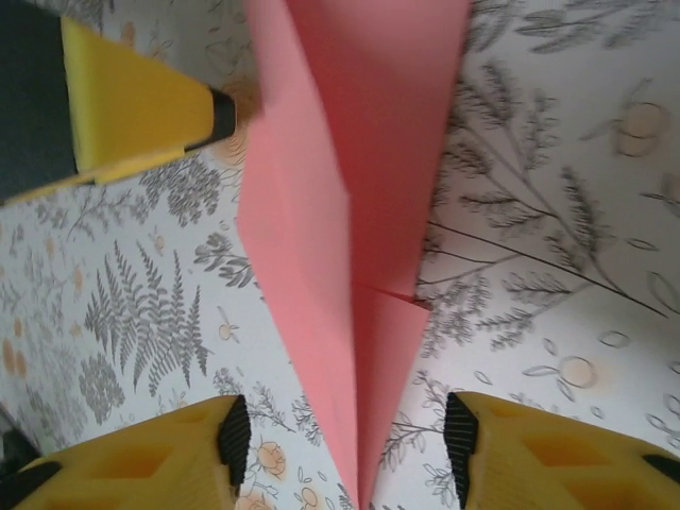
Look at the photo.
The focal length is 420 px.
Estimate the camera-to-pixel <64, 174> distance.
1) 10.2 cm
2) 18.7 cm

1

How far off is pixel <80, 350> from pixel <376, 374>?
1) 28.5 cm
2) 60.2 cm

1

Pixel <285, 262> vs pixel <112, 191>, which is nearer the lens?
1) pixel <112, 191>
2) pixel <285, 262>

2

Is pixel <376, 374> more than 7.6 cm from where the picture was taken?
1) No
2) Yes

2

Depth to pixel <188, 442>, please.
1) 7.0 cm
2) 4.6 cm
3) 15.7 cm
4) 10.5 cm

1

